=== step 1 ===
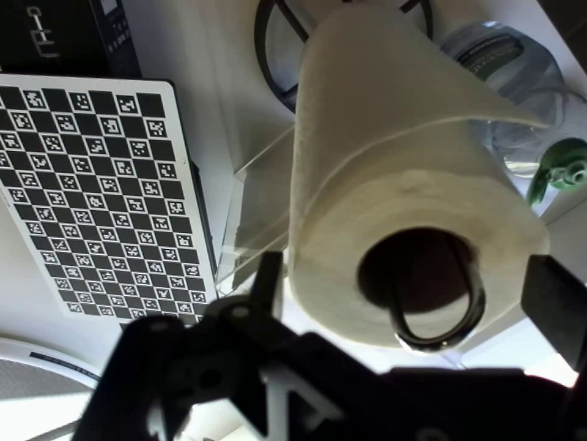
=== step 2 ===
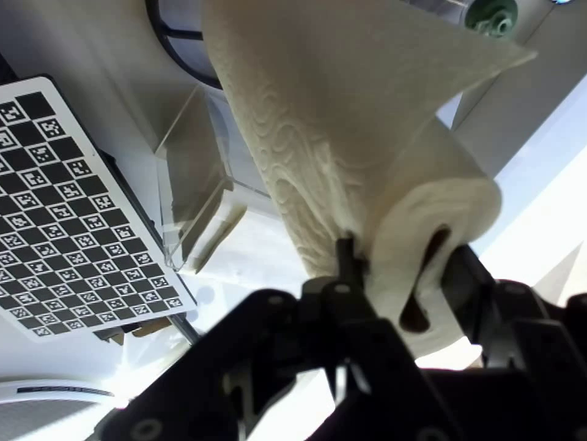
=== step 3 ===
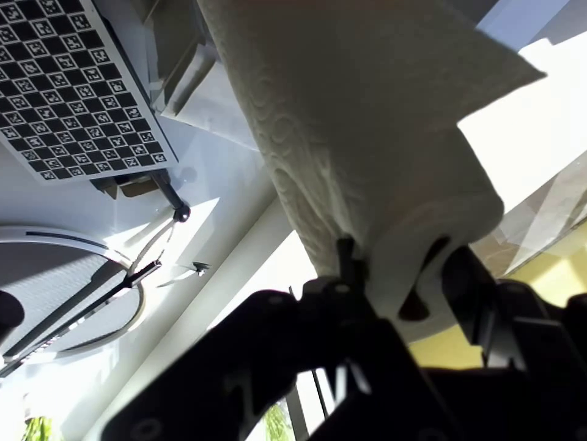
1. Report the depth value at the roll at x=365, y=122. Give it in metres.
About 0.163 m from the camera.
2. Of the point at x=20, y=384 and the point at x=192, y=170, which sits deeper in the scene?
It's the point at x=20, y=384.
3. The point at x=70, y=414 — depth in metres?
1.393 m, roughly.
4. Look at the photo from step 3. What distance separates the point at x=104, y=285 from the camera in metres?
0.919 m, roughly.
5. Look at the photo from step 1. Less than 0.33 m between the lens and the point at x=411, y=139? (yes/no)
yes
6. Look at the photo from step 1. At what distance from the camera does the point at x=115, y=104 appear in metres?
Looks like 0.364 m.
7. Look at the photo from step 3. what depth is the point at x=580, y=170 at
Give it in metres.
I'd estimate 2.784 m.
